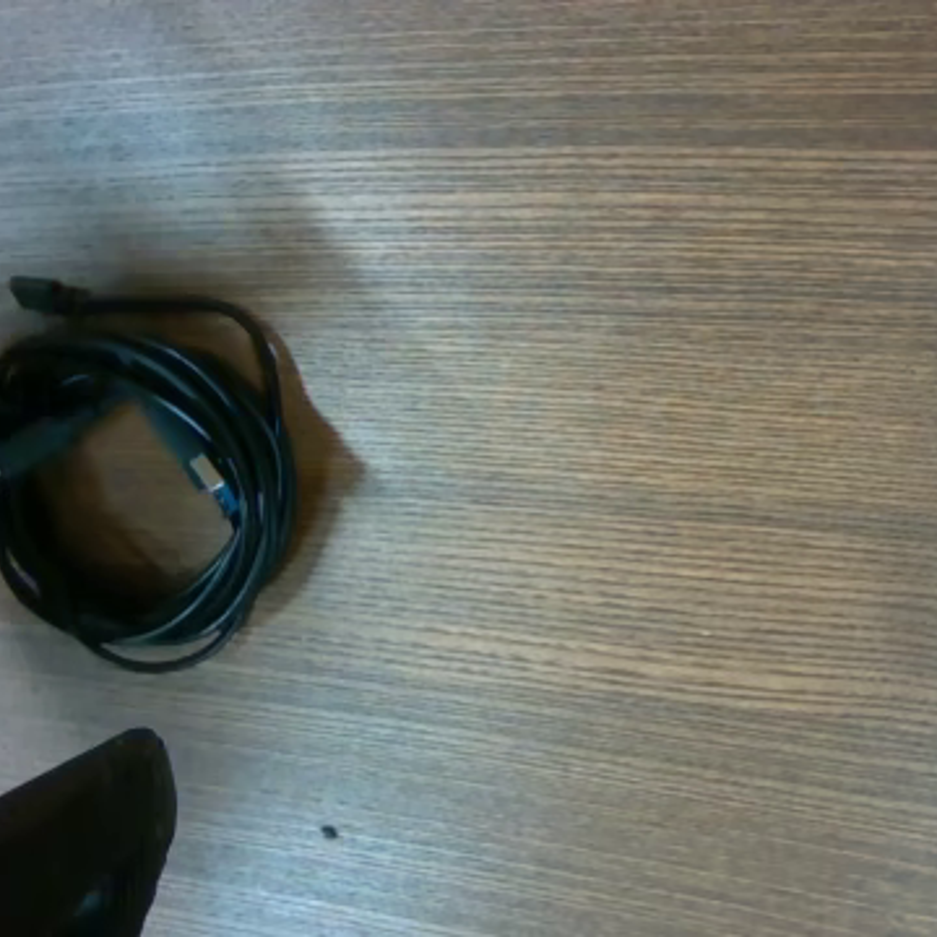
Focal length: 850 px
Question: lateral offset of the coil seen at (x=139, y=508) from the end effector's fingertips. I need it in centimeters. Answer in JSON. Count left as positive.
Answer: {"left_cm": 14.4}

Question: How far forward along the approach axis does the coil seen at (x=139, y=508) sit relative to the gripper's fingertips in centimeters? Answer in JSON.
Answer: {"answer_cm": 16.6}

